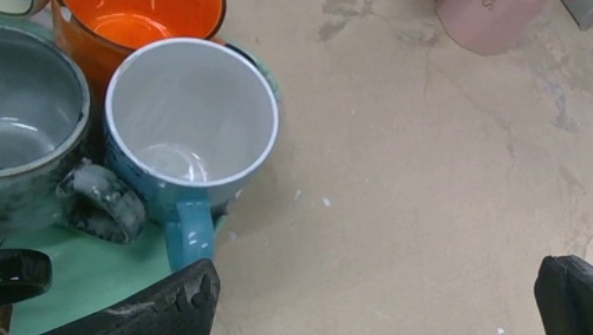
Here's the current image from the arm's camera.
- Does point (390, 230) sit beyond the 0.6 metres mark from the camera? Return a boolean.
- False
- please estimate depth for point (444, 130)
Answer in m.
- Its depth is about 0.491 metres.
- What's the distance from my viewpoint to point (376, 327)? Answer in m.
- Somewhere near 0.405 metres.
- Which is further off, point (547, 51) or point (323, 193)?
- Point (547, 51), I'd say.
